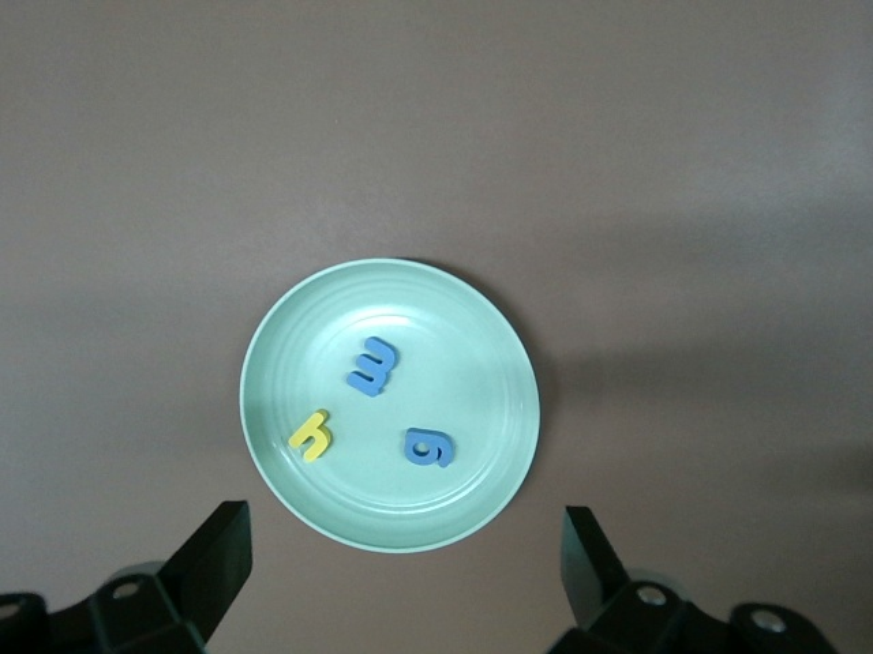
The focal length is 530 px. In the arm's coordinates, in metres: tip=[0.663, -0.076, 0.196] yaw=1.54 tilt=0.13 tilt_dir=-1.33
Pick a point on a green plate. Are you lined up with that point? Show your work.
Green plate: at (461, 382)
Spot straight below the gripper: (461, 389)
Gap right in the image ~ 0.001 m
Gap up in the image ~ 0.005 m
Image right, in the arm's axes = (cos(yaw), sin(yaw)) = (cos(1.54), sin(1.54)) = (0.031, 1.000)
Image up, in the arm's axes = (-sin(yaw), cos(yaw)) = (-1.000, 0.031)
Move = gap right * image right + gap up * image up = 0.001 * (0.031, 1.000) + 0.005 * (-1.000, 0.031) = (-0.005, 0.001) m
New position = tip + move = (0.663, -0.076) + (-0.005, 0.001) = (0.658, -0.075) m
Distance to move = sqrt((-0.005)**2 + 0.001**2) = 0.005 m
Lined up (within 0.02 m)? 0.005 < 0.02, so yes
